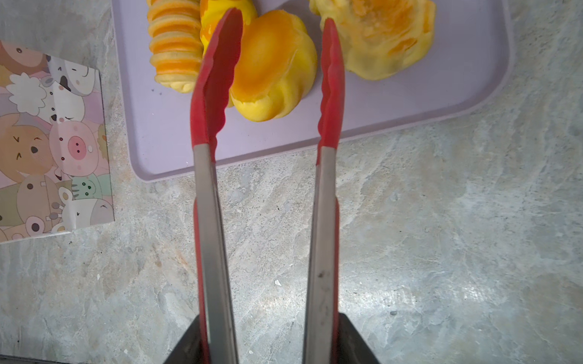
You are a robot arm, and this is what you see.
Calculate the distance from the spot at pixel (73, 104) to the spot at pixel (187, 184). Report lengths in m. -> 0.193
What depth does the camera see the spot at pixel (73, 104) at in m? -> 0.312
Straight-line distance, the spot at pixel (428, 24) to the spot at pixel (74, 17) in m? -> 0.488
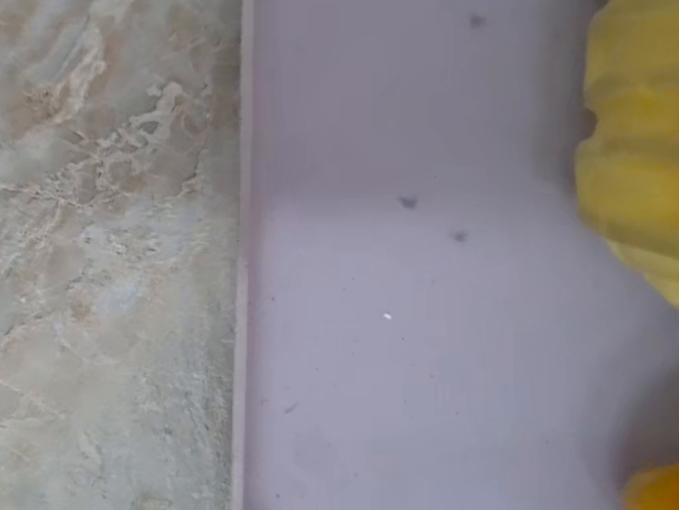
Calculate the distance from the spot at pixel (125, 93) to the spot at pixel (650, 413). Report lengths in m. -> 0.154
What depth does the camera see the spot at pixel (125, 93) at in m? -> 0.170
Straight-line distance, the spot at pixel (216, 265) to the spot at pixel (459, 246) in m? -> 0.062
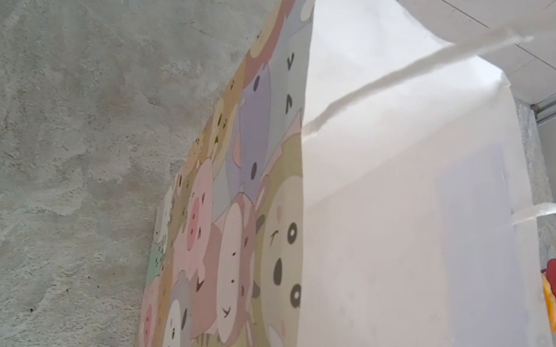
Calculate the distance from the spot at pixel (129, 190) to the spot at pixel (238, 255). Report lengths in m. -> 0.246
What depth does the camera see the spot at pixel (238, 255) at in m? -> 0.147
Straight-line distance, the spot at pixel (78, 262) to the spot at pixel (300, 29) in m? -> 0.273
